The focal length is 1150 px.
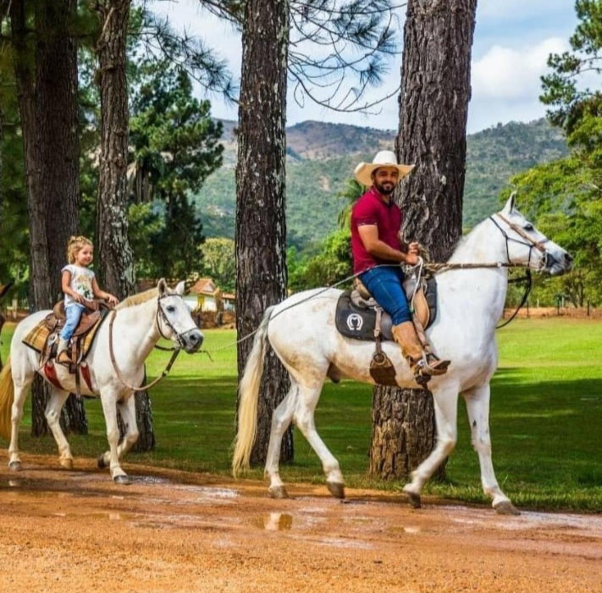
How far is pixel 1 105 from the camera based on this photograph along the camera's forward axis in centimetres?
2025

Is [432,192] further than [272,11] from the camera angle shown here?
No

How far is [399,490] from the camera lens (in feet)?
35.0

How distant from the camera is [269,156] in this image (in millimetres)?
13602

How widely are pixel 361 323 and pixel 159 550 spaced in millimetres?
3440

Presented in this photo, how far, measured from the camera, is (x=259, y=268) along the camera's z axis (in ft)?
44.2

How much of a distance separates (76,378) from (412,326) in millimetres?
4240

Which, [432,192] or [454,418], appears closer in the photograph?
[454,418]

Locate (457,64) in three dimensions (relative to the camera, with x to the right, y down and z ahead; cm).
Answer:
(157, -233, 1152)

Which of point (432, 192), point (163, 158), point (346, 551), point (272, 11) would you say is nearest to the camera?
point (346, 551)

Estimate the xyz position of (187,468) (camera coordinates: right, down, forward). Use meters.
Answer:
(-1.27, 1.93, 12.91)

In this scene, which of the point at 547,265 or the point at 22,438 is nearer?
the point at 547,265

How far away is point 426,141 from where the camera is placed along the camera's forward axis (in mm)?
11477

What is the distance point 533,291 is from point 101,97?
6345 cm

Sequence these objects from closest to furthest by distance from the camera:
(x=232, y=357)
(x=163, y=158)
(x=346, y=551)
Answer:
(x=346, y=551)
(x=232, y=357)
(x=163, y=158)

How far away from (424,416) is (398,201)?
2.18 metres

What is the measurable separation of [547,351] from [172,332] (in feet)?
141

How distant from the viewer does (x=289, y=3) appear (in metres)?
16.3

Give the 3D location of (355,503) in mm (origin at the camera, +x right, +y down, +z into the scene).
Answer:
(462, 1755, 9711)

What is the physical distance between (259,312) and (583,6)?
85.2ft

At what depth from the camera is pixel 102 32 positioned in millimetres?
15773

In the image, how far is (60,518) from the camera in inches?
332

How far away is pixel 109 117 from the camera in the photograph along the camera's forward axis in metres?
15.5
